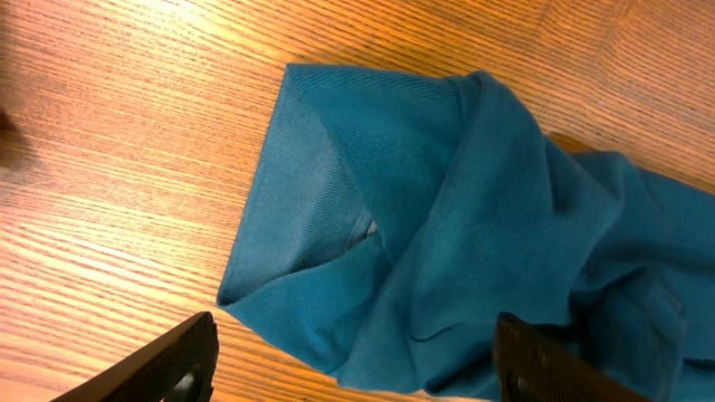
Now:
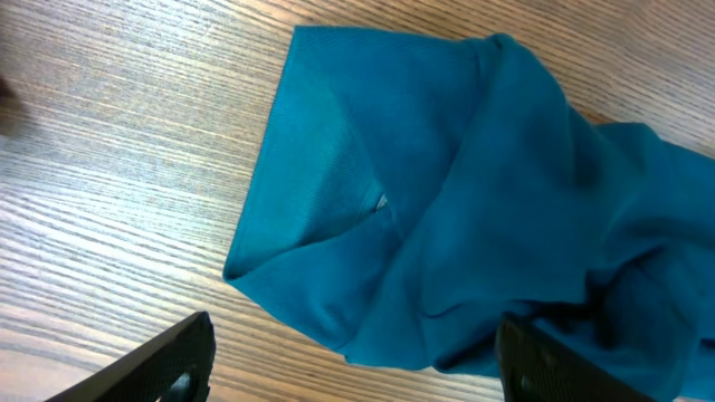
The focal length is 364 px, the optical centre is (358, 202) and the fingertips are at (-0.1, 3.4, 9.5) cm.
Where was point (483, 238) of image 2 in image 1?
[470, 263]
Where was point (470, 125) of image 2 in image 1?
[455, 156]
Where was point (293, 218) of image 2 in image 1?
[286, 244]
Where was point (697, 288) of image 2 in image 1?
[676, 309]
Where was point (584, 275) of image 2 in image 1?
[568, 297]
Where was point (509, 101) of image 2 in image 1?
[491, 132]
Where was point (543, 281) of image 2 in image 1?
[529, 304]
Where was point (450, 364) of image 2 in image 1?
[441, 387]
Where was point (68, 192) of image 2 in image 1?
[65, 221]
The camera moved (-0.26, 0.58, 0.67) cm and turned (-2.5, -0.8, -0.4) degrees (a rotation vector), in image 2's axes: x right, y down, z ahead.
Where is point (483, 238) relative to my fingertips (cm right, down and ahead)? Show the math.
In image 1: (470, 263)
Lens distortion: small, but the parallax is too slight for a reliable depth
Depth by eye ~ 19.6 cm
Right of the camera = (x - centre x) * depth / focal length = (483 - 358) * 19.6 / 364 = 6.7 cm
Down from the camera = (y - centre y) * depth / focal length = (238 - 202) * 19.6 / 364 = 1.9 cm
From the fingertips = (right, down, depth) - fingertips = (6.7, 1.9, 19.6) - (-0.1, 3.4, 9.5) = (6.8, -1.5, 10.1) cm
Between the fingers? no
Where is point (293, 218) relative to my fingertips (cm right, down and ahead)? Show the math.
In image 1: (286, 244)
Lens distortion: small
Without the rotation = (286, 244) rotated by (2.5, 0.8, 0.4) degrees = (291, 227)
Shift in y = 227 - 218 = 9 px, too small to triangulate
Depth by eye ~ 19.8 cm
Right of the camera = (x - centre x) * depth / focal length = (293 - 358) * 19.8 / 364 = -3.5 cm
Down from the camera = (y - centre y) * depth / focal length = (218 - 202) * 19.8 / 364 = 0.9 cm
From the fingertips = (right, down, depth) - fingertips = (-3.5, 0.9, 19.8) - (-0.1, 3.4, 9.5) = (-3.4, -2.5, 10.3) cm
Between the fingers? no
